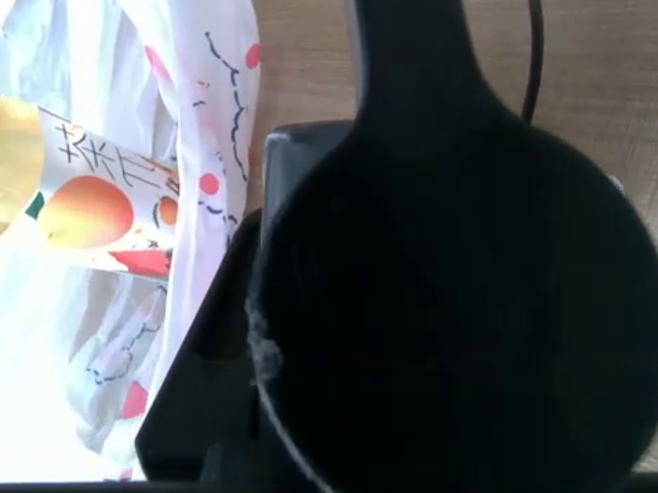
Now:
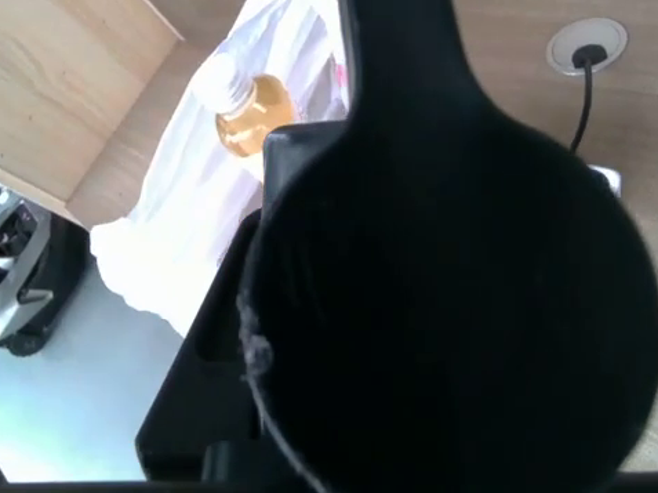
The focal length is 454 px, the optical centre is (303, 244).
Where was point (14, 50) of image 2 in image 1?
out of view
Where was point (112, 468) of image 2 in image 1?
out of view
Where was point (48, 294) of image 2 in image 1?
hidden
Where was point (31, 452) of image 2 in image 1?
out of view
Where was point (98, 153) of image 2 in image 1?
out of view
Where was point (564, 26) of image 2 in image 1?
out of view
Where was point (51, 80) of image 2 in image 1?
out of view
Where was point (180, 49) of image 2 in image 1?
hidden
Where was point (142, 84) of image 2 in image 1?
out of view
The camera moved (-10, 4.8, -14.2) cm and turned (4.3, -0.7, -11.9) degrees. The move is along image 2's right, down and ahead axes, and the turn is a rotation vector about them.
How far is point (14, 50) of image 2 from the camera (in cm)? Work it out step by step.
Same point in image 1: out of view, so can't triangulate
Depth ≈ 57.8 cm
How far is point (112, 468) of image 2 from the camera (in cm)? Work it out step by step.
Same point in image 1: out of view, so can't triangulate
Depth ≈ 129.8 cm
